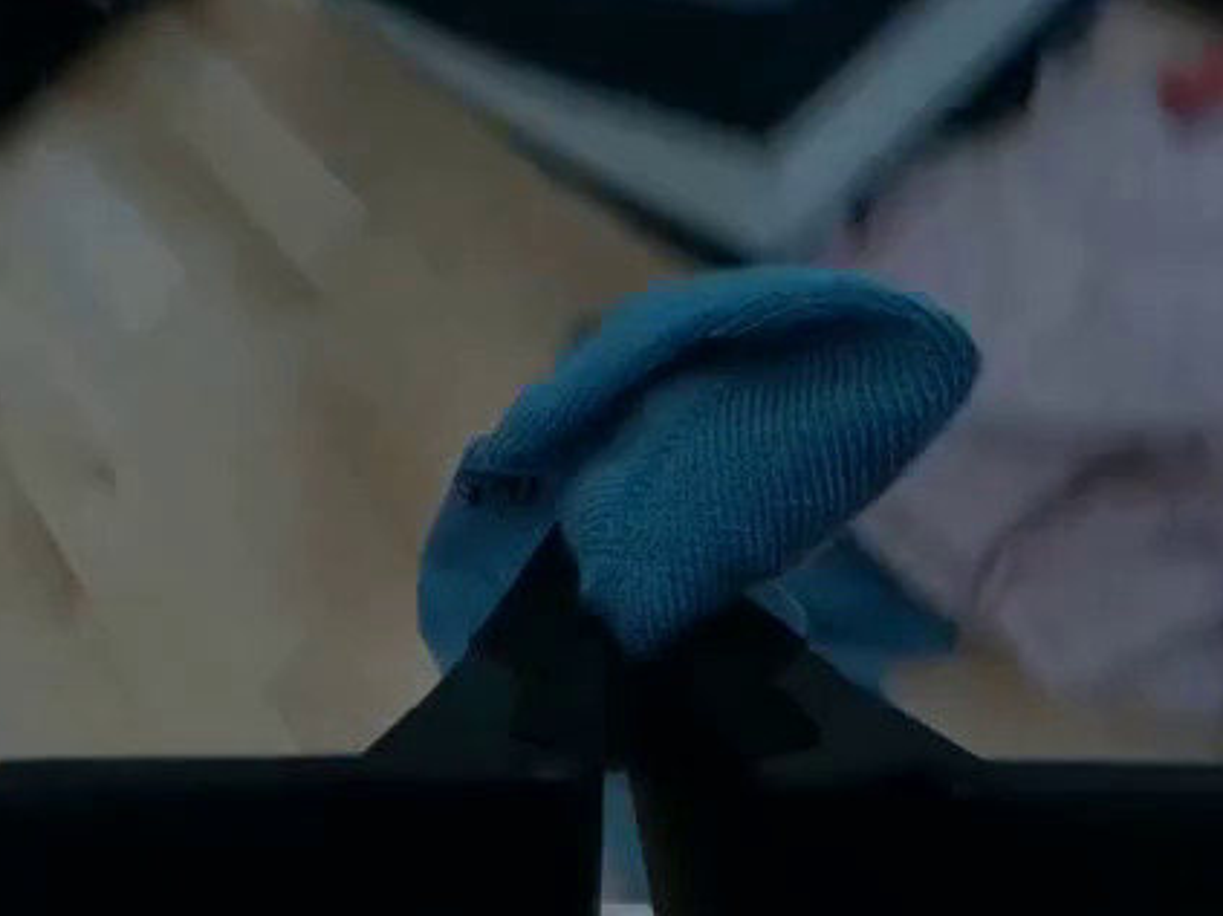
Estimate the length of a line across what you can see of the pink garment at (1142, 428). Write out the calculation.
Real span: about 19.2 cm
Endpoints: (1142, 82), (1142, 697)
Apparent span = 697 - 82 = 615 px
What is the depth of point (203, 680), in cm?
39.7
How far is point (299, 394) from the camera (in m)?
0.432
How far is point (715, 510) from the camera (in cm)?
9.0
